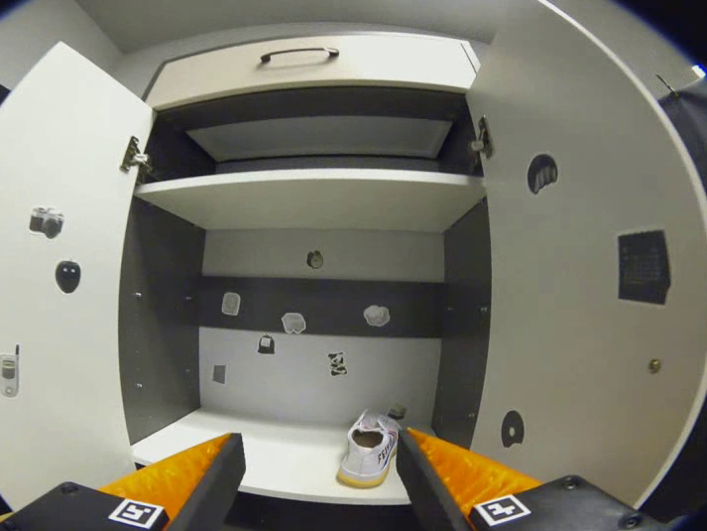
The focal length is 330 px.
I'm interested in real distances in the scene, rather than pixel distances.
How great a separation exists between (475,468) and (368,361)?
527 mm

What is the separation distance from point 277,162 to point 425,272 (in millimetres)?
409

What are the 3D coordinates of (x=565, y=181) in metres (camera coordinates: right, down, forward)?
(0.163, -0.076, 0.196)

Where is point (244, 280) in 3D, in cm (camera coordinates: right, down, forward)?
(-22.8, 3.3, 63.6)

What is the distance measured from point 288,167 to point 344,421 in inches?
24.22

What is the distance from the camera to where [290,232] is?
2.145 ft

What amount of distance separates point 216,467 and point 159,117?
1.726 feet

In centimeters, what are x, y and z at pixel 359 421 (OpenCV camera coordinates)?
(1.5, 27.4, 44.1)

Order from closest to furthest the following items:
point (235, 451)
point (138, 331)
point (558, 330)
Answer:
point (235, 451) → point (558, 330) → point (138, 331)

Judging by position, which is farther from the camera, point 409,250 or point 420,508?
point 409,250

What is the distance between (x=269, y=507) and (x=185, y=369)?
359 mm

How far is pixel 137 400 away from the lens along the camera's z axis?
356mm

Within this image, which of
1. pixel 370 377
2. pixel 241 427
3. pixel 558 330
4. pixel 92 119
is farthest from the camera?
pixel 370 377

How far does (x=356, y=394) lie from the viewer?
0.586m

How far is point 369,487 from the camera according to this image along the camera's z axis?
31.7 cm

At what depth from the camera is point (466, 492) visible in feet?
0.246

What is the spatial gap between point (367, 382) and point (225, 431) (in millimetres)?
296

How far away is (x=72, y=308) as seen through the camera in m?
0.247

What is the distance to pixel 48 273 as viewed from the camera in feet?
0.690

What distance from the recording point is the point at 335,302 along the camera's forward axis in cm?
62.5

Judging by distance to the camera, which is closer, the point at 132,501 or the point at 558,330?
the point at 132,501

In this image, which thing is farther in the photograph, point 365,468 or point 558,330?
point 365,468

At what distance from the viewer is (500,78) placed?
10.46 inches
